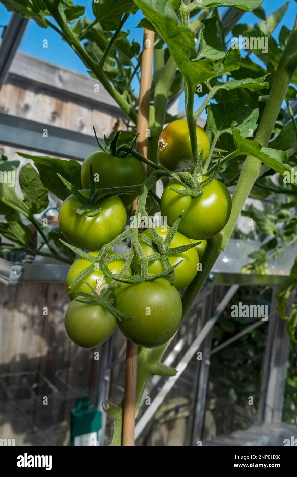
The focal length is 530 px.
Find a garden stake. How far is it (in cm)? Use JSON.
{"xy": [142, 150], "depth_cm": 57.2}
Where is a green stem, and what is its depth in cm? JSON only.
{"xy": [192, 121], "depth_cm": 47.1}
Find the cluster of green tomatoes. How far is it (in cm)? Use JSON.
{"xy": [112, 222], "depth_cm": 46.5}
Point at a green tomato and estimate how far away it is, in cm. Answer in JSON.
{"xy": [198, 209], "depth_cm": 46.7}
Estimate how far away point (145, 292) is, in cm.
42.9
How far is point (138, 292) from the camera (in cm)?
43.0
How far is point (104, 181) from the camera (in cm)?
49.1
